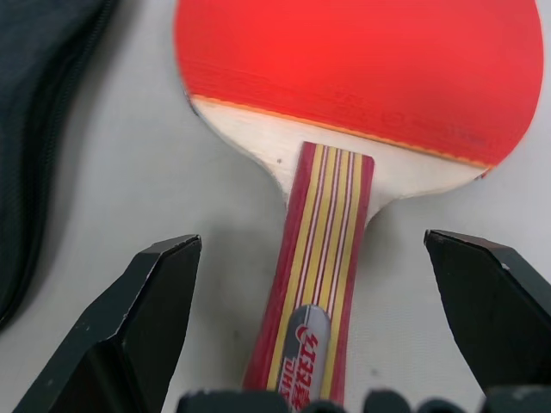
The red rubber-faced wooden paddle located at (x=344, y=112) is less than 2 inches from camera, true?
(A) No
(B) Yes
(A) No

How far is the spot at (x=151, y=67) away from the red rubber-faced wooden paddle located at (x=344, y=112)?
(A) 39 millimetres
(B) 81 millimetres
(B) 81 millimetres

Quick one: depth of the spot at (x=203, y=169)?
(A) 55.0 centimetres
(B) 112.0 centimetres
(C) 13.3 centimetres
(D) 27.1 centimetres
(C) 13.3 centimetres

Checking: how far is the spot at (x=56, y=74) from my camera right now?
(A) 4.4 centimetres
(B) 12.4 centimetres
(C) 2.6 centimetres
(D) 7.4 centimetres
(B) 12.4 centimetres

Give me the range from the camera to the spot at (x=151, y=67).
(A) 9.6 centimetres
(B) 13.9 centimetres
(B) 13.9 centimetres

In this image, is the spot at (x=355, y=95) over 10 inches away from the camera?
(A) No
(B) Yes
(A) No

